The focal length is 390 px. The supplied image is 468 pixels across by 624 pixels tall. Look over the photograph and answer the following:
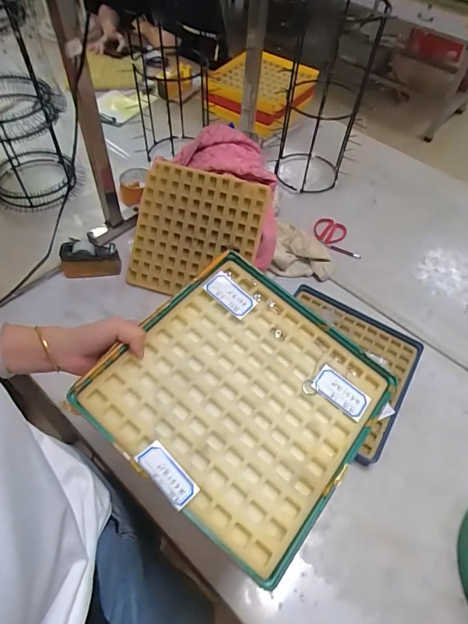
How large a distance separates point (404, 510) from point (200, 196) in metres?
0.662

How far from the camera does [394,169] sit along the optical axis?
1.062 m

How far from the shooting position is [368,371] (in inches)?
18.76

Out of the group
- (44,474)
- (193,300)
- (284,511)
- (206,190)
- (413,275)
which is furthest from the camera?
(413,275)

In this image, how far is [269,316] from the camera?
1.625 feet

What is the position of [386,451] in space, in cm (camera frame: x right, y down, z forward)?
(25.7, 23.5, 65.6)

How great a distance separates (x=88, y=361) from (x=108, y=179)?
0.556 meters

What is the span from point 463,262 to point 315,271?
0.357 m

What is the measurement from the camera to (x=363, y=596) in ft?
1.780

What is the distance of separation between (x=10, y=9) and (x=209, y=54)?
428 millimetres

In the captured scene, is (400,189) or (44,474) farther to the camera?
(400,189)

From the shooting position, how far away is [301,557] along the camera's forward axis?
559 millimetres

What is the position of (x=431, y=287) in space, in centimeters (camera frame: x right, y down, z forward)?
(44.8, -5.5, 87.8)

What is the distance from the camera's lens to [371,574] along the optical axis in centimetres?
55.6

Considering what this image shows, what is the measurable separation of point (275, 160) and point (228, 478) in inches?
35.52

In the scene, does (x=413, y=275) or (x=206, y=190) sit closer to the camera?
(x=206, y=190)

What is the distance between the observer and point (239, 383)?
17.61 inches

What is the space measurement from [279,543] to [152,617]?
316 millimetres

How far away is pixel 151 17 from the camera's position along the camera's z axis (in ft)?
4.968

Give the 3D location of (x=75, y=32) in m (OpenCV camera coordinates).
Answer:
(-0.254, -0.447, 0.620)

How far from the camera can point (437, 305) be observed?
2.809 ft

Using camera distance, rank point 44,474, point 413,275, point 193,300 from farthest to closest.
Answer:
point 413,275 > point 193,300 > point 44,474
